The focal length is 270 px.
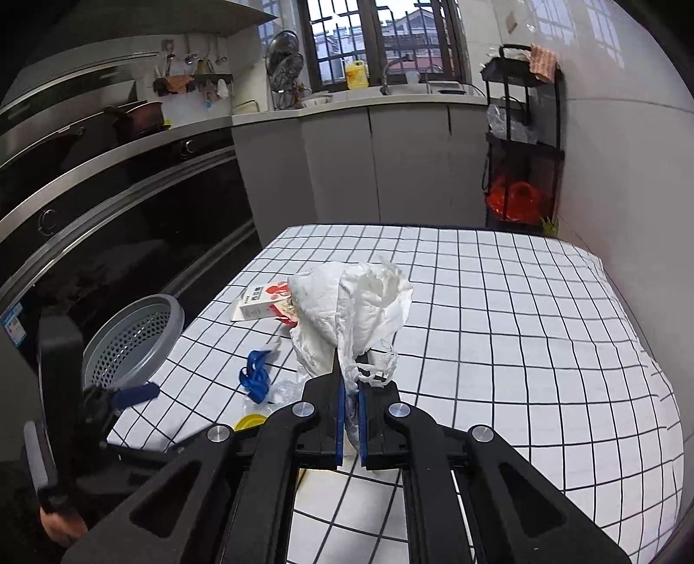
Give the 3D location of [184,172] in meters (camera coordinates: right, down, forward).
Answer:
(-0.480, -0.362, 0.610)

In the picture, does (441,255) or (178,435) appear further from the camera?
(441,255)

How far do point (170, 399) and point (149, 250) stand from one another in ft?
1.590

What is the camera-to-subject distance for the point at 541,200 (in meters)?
0.676

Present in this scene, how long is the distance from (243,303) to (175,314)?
0.136 meters

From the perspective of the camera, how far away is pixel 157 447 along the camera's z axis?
0.207m

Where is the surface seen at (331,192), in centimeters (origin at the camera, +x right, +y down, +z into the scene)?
(-8.9, -53.8, 131.5)

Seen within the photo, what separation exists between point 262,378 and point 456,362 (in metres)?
0.213

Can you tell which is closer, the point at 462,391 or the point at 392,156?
the point at 462,391

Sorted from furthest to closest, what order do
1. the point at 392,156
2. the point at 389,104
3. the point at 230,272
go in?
1. the point at 392,156
2. the point at 389,104
3. the point at 230,272

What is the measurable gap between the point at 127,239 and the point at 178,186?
0.720ft

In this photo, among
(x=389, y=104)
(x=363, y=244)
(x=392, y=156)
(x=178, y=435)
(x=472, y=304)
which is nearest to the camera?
(x=178, y=435)

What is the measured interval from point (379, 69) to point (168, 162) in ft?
5.097

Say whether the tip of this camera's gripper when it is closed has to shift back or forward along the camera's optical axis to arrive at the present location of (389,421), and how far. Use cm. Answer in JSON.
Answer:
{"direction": "back", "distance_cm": 5.2}

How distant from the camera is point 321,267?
0.137 m

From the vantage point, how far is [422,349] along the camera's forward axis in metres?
0.290

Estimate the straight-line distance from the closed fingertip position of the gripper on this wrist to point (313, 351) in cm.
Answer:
2.2

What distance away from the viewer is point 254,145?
86.7 centimetres

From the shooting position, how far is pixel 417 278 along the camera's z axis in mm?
400

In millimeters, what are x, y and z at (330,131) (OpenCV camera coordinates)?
(-86, -793, 1106)

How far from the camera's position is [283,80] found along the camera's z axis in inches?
49.13

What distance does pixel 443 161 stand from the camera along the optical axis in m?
1.030

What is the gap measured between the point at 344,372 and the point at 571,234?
0.848 metres

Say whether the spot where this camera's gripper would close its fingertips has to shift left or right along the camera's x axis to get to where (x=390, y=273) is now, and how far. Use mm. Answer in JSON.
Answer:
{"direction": "right", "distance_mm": 19}

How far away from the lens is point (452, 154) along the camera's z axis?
996 millimetres

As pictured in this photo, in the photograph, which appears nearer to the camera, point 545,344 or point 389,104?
point 545,344

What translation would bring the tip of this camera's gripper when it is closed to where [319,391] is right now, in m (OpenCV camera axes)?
(-0.012, -0.002, -0.036)
